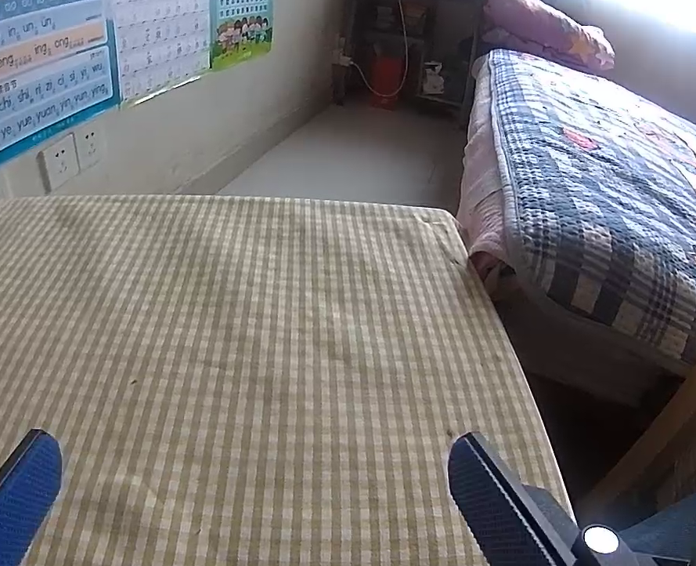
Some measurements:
What is the distance between the camera and the point at [483, 325]?
=> ~0.372 m
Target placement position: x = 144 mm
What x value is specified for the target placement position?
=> 144 mm
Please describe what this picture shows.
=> The picture shows an indoor room viewed from between two gripper jaws, with a cloth-covered table in front, a bed to the right and educational posters on the wall to the left.
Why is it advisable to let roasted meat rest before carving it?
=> Resting allows the juices to redistribute, so that the meat remains moist when it is carved.
Which object lies further away from the lens, the checked quilt located at [629, 200] or the point at [470, 165]?
=> The point at [470, 165]
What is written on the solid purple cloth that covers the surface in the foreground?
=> The cloth in the foreground is not solid purple; it has a beige and tan checked pattern.
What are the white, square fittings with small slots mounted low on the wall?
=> Electrical wall sockets
Depth reading at the point at [524, 140]?
=> ~0.652 m
